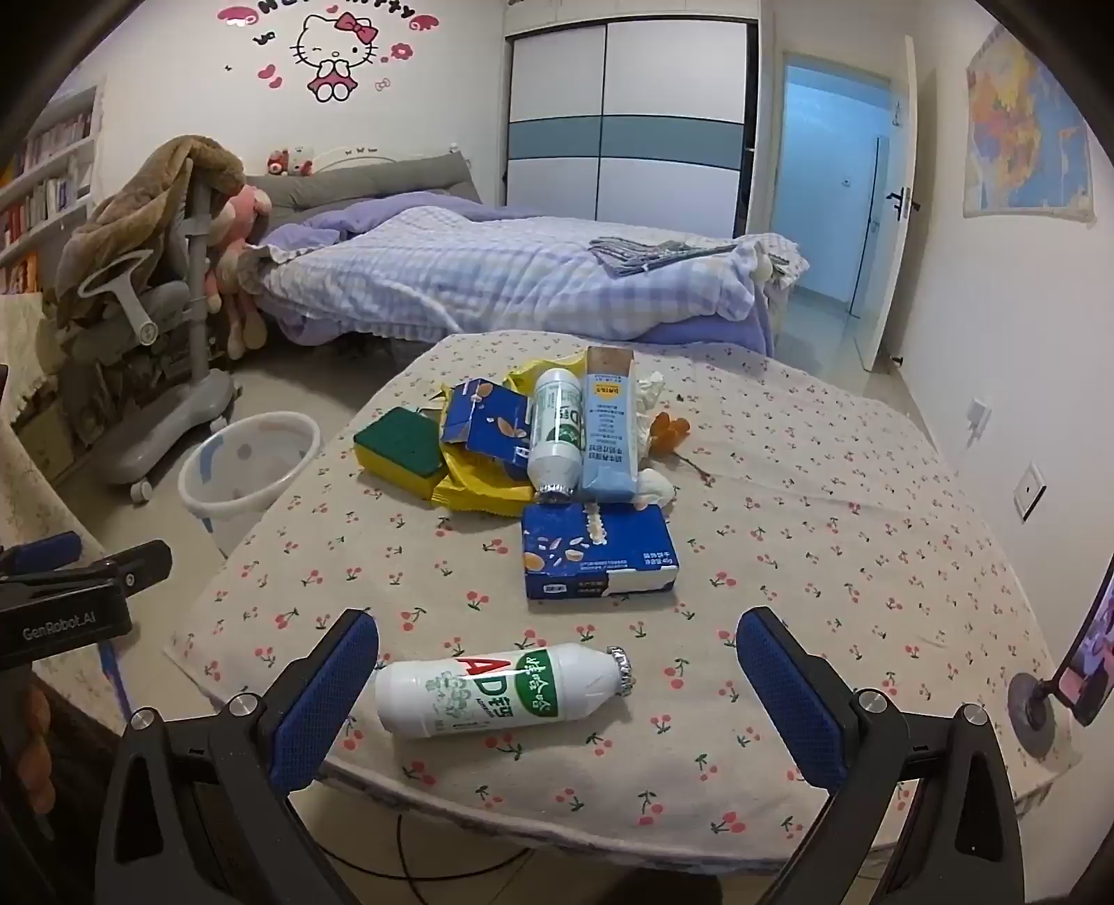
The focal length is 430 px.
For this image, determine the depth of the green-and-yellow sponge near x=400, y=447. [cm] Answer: roughly 31.7 centimeters
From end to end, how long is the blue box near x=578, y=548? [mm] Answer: roughly 90 millimeters
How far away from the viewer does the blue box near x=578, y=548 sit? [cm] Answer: roughly 25.3 centimeters
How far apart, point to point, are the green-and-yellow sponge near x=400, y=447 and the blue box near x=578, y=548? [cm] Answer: roughly 16.4 centimeters
